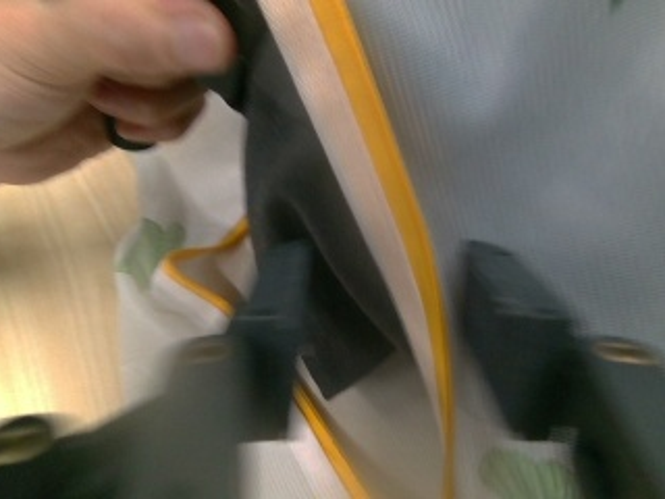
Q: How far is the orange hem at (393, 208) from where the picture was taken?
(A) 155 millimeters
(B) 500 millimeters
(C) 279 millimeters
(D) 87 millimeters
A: (D)
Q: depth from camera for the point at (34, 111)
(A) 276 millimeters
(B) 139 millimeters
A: (B)
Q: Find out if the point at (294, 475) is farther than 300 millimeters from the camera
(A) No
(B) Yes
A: (A)
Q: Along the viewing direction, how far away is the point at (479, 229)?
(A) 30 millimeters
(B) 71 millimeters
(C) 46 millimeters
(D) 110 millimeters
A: (D)
